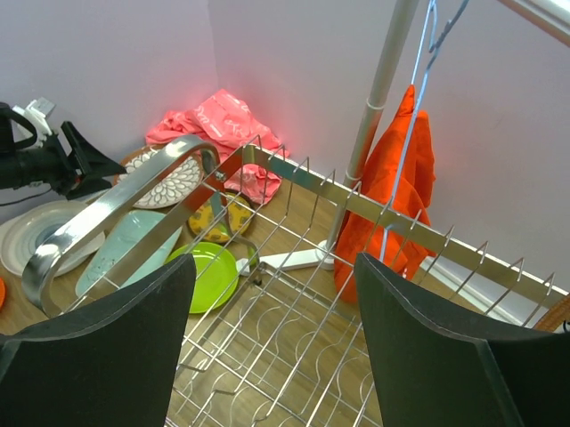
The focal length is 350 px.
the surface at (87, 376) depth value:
7.0 cm
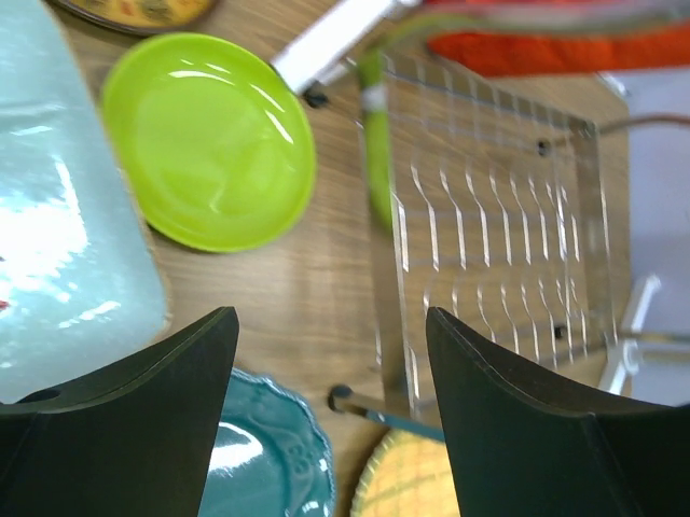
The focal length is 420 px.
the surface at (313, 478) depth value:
31.7 cm
